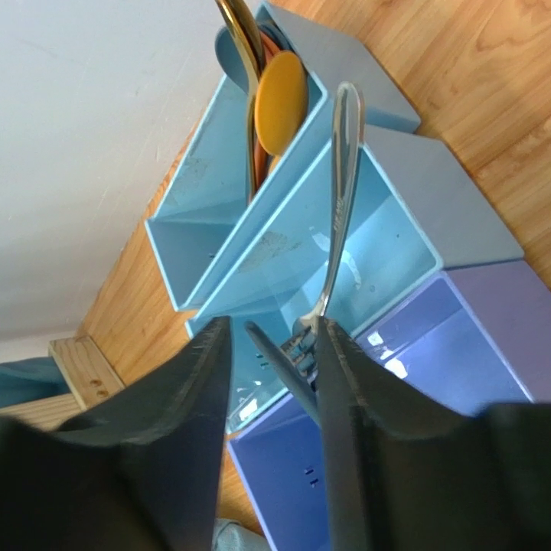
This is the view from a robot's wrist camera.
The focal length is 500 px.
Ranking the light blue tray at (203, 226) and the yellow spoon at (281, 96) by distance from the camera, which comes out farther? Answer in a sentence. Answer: For the light blue tray at (203, 226) versus the yellow spoon at (281, 96), the deeper object is the light blue tray.
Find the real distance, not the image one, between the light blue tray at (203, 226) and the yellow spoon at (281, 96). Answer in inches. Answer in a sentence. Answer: In the real scene, the light blue tray at (203, 226) and the yellow spoon at (281, 96) are separated by 6.5 inches, point to point.
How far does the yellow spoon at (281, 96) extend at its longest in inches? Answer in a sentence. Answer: Based on the photo, the length of the yellow spoon at (281, 96) is estimated at 1.7 inches.
